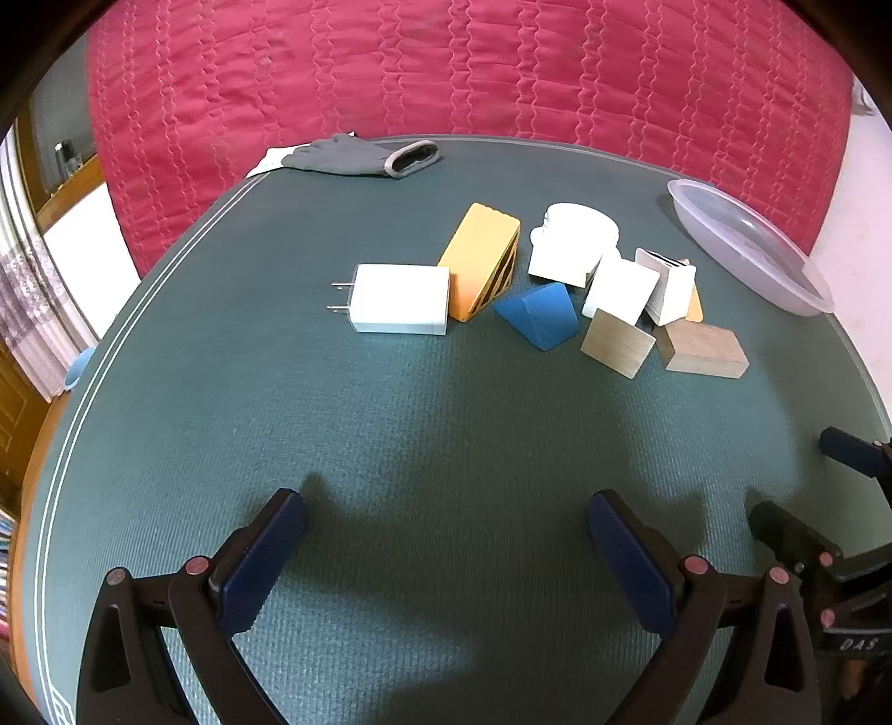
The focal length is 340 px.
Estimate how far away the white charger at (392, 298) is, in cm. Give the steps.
Physical size ≈ 4.2 cm
Edges: (349, 297), (448, 300)
Apparent size = √((448 - 349)² + (300 - 297)²) = 99 px
Depth = focal length × physical size / apparent size = 340 × 4.2 / 99 = 14.4 cm
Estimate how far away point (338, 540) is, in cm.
10.2
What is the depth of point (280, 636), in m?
0.08
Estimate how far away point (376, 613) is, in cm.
8.8
